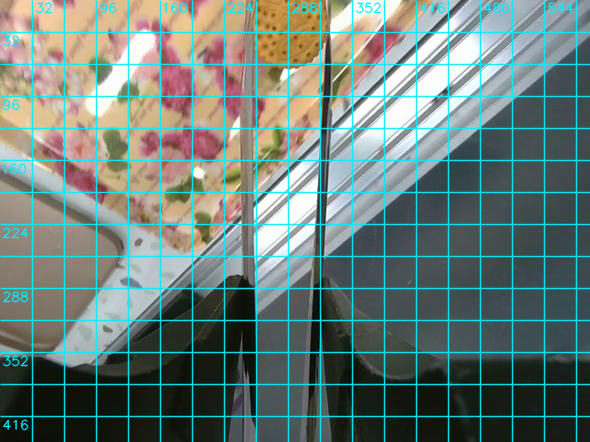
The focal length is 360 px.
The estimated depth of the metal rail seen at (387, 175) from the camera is 31.9 cm.
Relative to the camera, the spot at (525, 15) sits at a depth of 26.4 cm.
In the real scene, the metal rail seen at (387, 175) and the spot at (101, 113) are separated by 23.7 cm, point to point.
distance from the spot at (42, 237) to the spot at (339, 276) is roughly 28.0 cm
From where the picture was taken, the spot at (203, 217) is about 32.6 cm away.
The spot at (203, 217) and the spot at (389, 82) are 19.5 cm apart.
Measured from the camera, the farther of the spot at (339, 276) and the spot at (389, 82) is the spot at (339, 276).
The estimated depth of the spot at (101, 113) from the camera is 27.1 cm.
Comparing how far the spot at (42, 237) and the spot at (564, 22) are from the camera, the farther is the spot at (42, 237).
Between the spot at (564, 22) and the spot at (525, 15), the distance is 3.2 cm.
